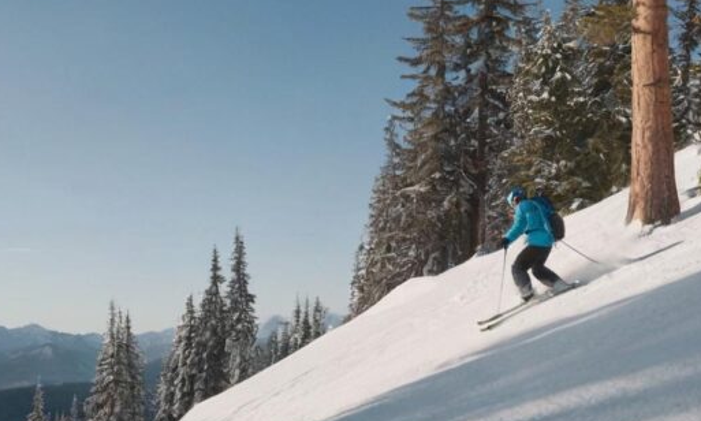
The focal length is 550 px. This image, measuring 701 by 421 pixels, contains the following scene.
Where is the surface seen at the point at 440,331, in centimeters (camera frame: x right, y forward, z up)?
(157, 983, -213)

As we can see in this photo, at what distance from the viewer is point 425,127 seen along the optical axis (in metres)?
27.0

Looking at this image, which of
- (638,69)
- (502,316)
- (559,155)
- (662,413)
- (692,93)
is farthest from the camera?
(692,93)

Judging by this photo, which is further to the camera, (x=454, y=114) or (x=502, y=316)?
(x=454, y=114)

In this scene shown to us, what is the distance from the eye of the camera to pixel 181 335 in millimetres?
50435

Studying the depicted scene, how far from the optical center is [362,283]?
156ft

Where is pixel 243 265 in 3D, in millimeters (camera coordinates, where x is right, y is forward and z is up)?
(-10843, 55134, -5605)

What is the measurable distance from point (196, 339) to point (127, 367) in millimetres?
6705

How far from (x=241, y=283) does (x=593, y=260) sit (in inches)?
1886

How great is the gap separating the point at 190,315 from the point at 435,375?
47417mm

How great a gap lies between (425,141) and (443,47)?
4.61 metres

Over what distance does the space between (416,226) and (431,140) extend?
4.50 meters

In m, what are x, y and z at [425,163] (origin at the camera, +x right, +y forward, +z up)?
(3.70, 27.71, 2.35)

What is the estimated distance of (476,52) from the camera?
26.7 metres

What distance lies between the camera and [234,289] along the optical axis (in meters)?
54.3

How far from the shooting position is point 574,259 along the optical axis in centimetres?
1059

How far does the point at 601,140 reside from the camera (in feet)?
77.1

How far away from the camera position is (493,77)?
1046 inches

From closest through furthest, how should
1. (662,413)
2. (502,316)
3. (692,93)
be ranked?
(662,413) → (502,316) → (692,93)

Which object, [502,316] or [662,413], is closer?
[662,413]

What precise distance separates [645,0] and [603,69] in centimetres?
1609

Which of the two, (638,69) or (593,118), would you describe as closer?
(638,69)

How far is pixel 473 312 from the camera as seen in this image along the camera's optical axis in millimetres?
10196
